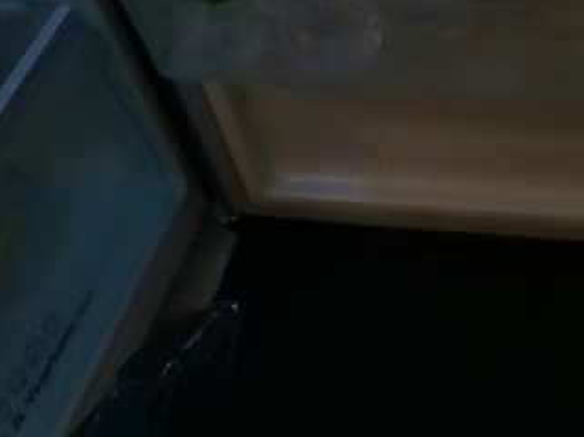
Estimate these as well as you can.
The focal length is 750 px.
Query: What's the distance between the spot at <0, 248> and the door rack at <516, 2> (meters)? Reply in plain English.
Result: Between the spot at <0, 248> and the door rack at <516, 2>, the distance is 0.389 m.
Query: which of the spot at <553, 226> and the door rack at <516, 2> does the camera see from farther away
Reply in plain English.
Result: As for the spot at <553, 226> and the door rack at <516, 2>, the farther away is the spot at <553, 226>.
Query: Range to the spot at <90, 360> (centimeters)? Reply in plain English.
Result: The z-distance from the camera to the spot at <90, 360> is 62.5 cm.
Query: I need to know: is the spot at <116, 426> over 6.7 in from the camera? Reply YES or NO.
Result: NO
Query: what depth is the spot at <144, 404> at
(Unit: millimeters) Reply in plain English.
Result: The spot at <144, 404> has a depth from the camera of 84 mm.
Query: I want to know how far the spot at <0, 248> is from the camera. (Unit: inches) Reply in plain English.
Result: The spot at <0, 248> sits 22.0 in from the camera.
